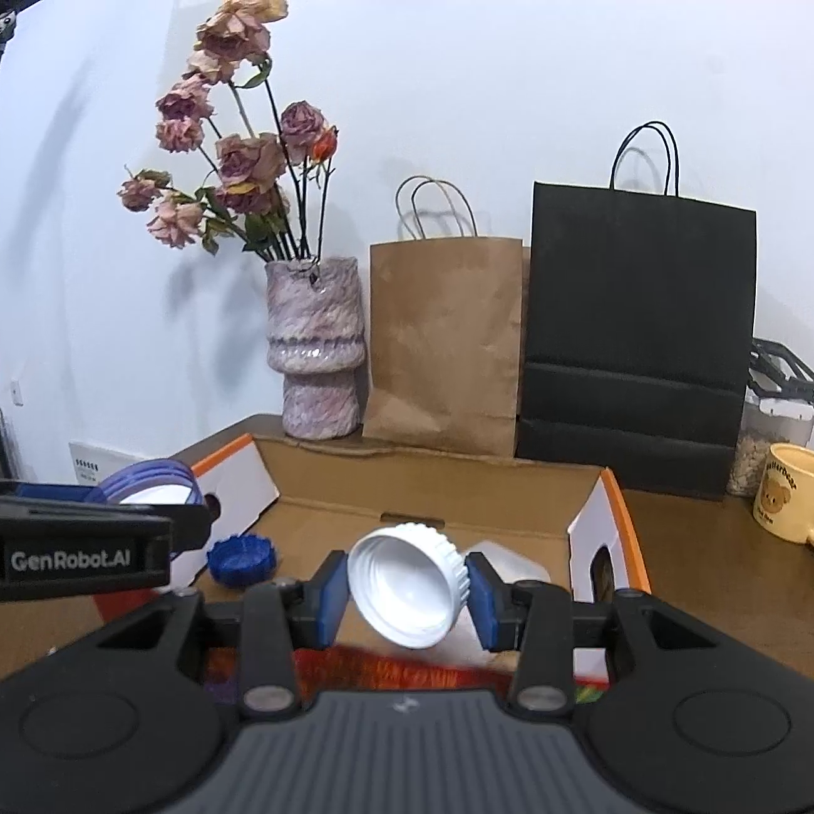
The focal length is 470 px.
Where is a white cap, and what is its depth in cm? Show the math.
Position in the image: (407, 575)
Opposite edges: (375, 531), (445, 635)
Apparent span = sqrt((445 - 375)**2 + (635 - 531)**2) = 125 px
Actual span ~ 3.8 cm
Distance from the camera = focal length * actual span / apparent span = 470 * 3.8 / 125 = 14.3 cm
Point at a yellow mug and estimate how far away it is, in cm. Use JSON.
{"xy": [800, 493], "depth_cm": 34.4}
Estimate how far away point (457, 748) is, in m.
0.047
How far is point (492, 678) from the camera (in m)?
0.176
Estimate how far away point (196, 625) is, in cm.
7.8
